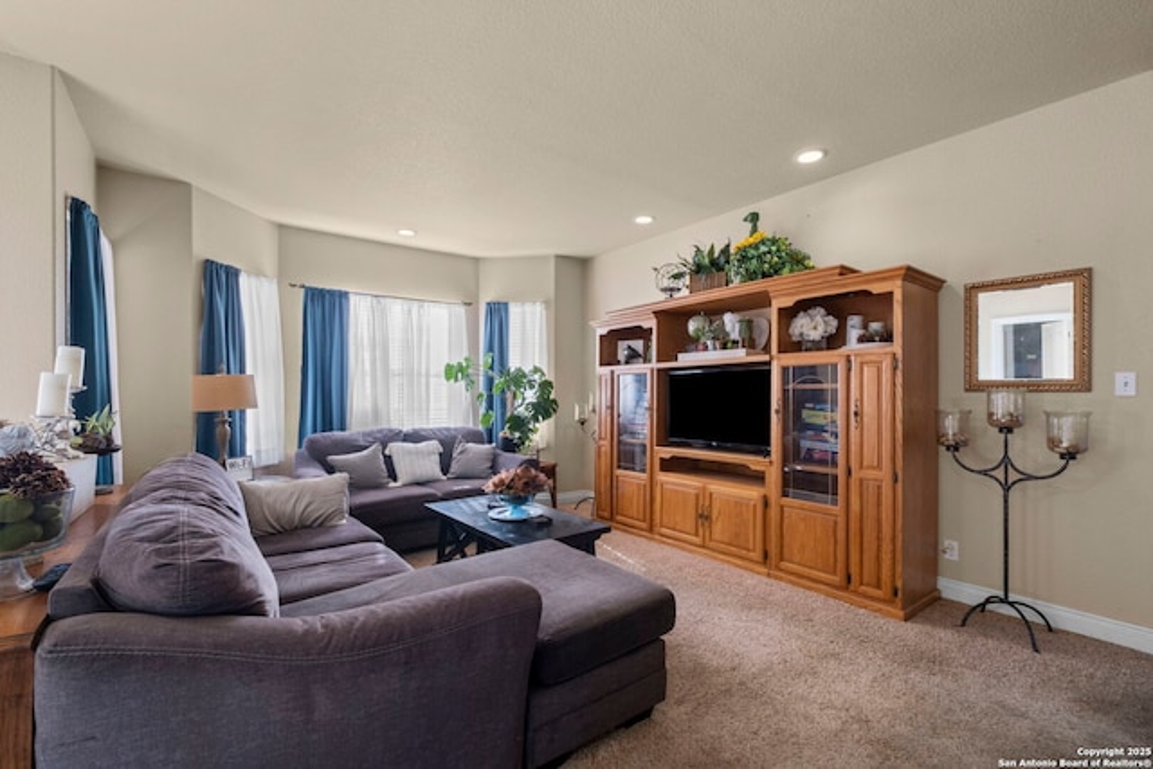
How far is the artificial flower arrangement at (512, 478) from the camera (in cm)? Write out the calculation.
Edges: (485, 483), (548, 485)
Physical size ~ 37.3 cm
Apparent size = sqrt((548 - 485)**2 + (485 - 483)**2) = 63 px
Focal length ~ 520 px
Depth = focal length * physical size / apparent size = 520 * 37.3 / 63 = 307.9 cm
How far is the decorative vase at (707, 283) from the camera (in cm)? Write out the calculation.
Edges: (687, 285), (727, 277)
Physical size ~ 30.8 cm
Apparent size = sqrt((727 - 687)**2 + (285 - 277)**2) = 41 px
Depth = focal length * physical size / apparent size = 520 * 30.8 / 41 = 390.6 cm
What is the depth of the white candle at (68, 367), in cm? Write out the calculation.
Edges: (75, 345), (74, 392)
Physical size ~ 19.1 cm
Apparent size = sqrt((75 - 74)**2 + (392 - 345)**2) = 47 px
Depth = focal length * physical size / apparent size = 520 * 19.1 / 47 = 211.3 cm
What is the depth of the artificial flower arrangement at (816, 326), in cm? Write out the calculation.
Edges: (789, 324), (838, 324)
Physical size ~ 31.3 cm
Apparent size = 838 - 789 = 49 px
Depth = focal length * physical size / apparent size = 520 * 31.3 / 49 = 332.2 cm
